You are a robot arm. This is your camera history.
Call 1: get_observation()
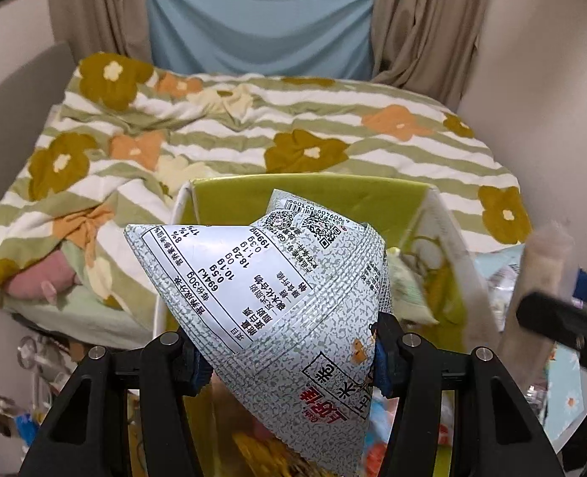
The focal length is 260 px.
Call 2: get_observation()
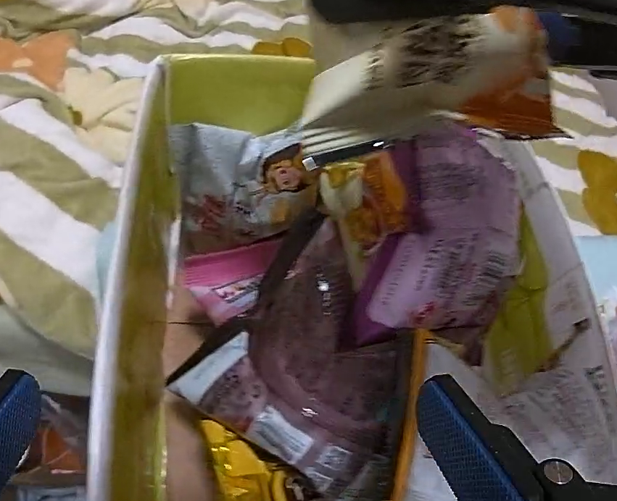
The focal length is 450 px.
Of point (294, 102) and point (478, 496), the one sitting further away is point (294, 102).
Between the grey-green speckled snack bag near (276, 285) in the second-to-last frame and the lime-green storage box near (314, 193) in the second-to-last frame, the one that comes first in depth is the grey-green speckled snack bag.
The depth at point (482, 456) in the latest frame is 0.080 m.
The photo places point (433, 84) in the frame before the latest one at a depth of 1.097 m.
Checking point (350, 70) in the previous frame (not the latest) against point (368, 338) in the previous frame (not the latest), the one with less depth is point (368, 338) in the previous frame (not the latest).
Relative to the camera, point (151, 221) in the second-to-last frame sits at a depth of 0.486 m.
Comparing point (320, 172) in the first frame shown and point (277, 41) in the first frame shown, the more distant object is point (277, 41) in the first frame shown.
